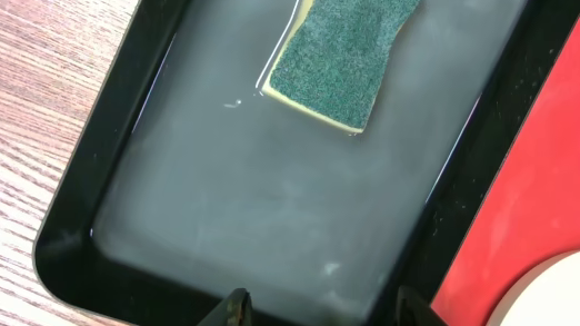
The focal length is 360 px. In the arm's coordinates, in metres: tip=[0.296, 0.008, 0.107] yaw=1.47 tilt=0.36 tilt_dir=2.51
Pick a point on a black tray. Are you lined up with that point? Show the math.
Black tray: at (247, 224)
Where the gripper would land: (285, 209)
Error right in the image: about -0.021 m
Error up in the image: about -0.008 m
Image right, in the arm's axes = (cos(yaw), sin(yaw)) = (cos(1.47), sin(1.47)) = (0.101, 0.995)
Image up, in the arm's axes = (-sin(yaw), cos(yaw)) = (-0.995, 0.101)
Move = error right * image right + error up * image up = -0.021 * (0.101, 0.995) + (-0.008) * (-0.995, 0.101) = (0.006, -0.022) m
Goal = tip + move = (0.296, 0.008) + (0.006, -0.022) = (0.302, -0.014) m
Length of the move = sqrt(0.006^2 + (-0.022)^2) = 0.023 m
Lined up (within 0.02 m)? 0.023 >= 0.02, so no
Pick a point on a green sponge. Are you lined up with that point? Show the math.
Green sponge: at (347, 51)
Where the gripper would land: (285, 209)
Error right in the image: about 0.029 m
Error up in the image: about 0.083 m
Image right, in the arm's axes = (cos(yaw), sin(yaw)) = (cos(1.47), sin(1.47)) = (0.101, 0.995)
Image up, in the arm's axes = (-sin(yaw), cos(yaw)) = (-0.995, 0.101)
Move = error right * image right + error up * image up = 0.029 * (0.101, 0.995) + 0.083 * (-0.995, 0.101) = (-0.080, 0.037) m
Goal = tip + move = (0.296, 0.008) + (-0.080, 0.037) = (0.216, 0.045) m
Length of the move = sqrt((-0.080)^2 + 0.037^2) = 0.088 m
Lined up (within 0.02 m)? 0.088 >= 0.02, so no
